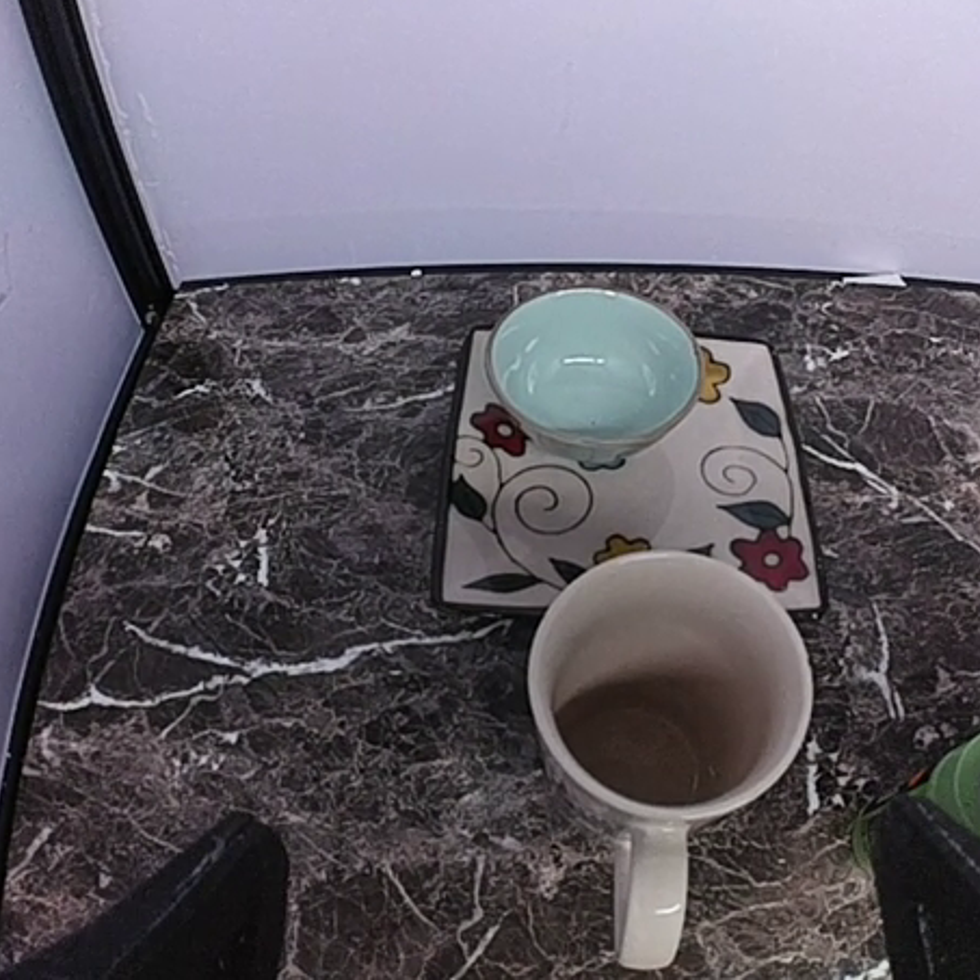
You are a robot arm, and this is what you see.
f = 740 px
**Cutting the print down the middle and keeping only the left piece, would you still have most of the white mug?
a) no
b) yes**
a

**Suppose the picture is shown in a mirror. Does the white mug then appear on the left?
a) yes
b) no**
a

